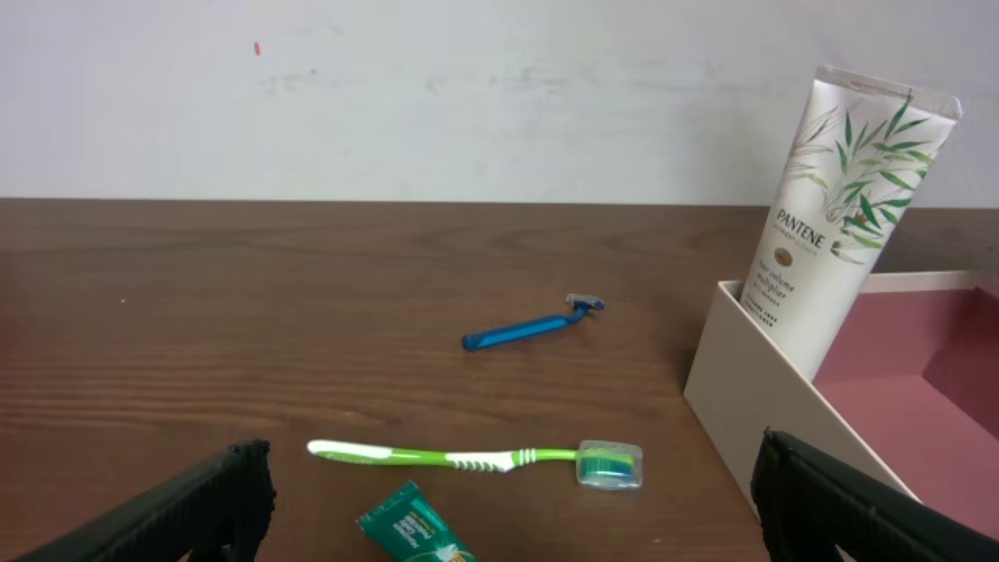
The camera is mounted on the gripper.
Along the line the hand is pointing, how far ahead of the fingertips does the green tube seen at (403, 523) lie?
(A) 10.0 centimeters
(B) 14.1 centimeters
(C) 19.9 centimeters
(A)
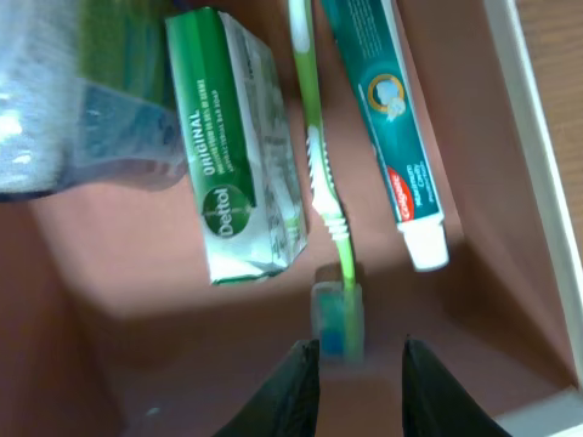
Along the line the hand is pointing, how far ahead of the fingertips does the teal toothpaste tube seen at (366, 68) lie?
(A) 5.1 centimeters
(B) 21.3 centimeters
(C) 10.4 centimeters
(C)
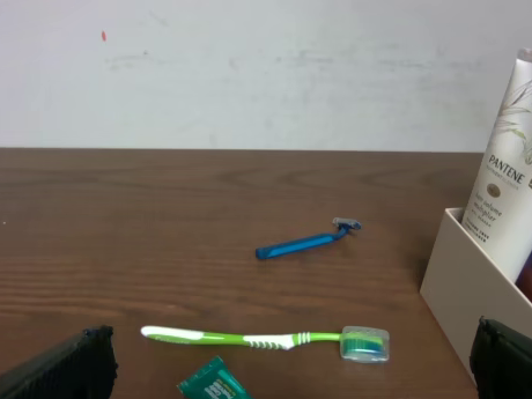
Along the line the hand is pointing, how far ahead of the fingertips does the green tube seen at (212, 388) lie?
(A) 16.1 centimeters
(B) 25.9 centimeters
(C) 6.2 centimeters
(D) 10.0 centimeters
(D)
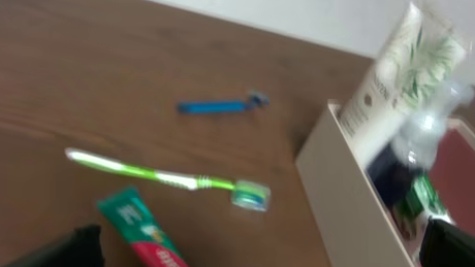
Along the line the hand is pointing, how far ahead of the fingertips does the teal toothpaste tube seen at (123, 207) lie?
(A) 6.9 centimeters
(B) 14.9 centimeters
(B)
